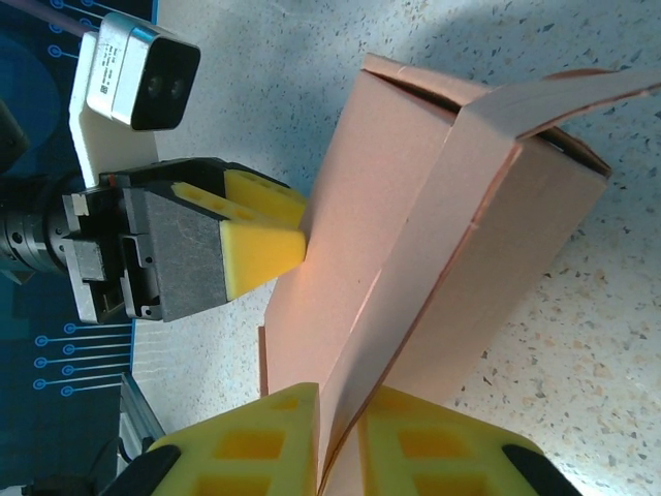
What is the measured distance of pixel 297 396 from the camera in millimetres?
82

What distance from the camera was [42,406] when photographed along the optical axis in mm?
674

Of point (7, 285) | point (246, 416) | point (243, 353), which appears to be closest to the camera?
point (246, 416)

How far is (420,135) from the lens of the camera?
10.7 cm

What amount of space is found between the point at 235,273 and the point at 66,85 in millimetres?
681

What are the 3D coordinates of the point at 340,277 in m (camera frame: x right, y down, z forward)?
(0.003, 0.009, 0.142)

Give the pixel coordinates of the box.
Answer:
[413, 217]

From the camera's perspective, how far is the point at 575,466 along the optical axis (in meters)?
0.13

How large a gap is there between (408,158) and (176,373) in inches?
17.97

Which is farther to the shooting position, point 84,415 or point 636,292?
point 84,415

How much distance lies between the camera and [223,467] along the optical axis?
0.06 m

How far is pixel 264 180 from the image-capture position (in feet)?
0.76

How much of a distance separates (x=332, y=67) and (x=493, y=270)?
0.645 ft

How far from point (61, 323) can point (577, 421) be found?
77.1 centimetres

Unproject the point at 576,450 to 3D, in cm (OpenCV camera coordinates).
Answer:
(8.1, 6.5, 13.2)

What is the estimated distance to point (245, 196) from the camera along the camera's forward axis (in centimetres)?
22.0

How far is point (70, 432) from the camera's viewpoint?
70.3cm

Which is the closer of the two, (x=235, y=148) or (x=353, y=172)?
(x=353, y=172)
